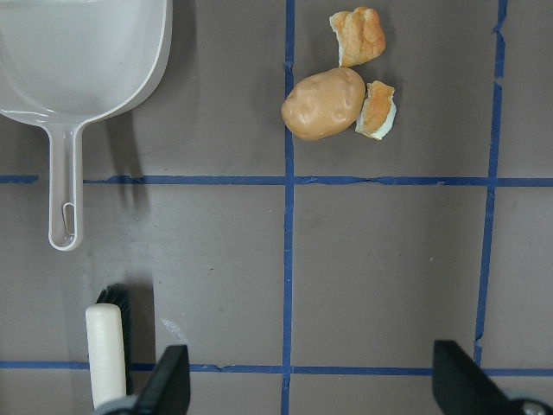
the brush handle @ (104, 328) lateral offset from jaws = left: 20.6 centimetres
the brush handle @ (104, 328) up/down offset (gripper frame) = down: 10.9 centimetres
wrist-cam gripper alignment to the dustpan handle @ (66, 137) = left: 22.9 centimetres; up: 10.0 centimetres
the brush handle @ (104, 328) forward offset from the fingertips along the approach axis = 27.6 centimetres
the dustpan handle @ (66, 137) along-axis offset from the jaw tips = 26.0 centimetres
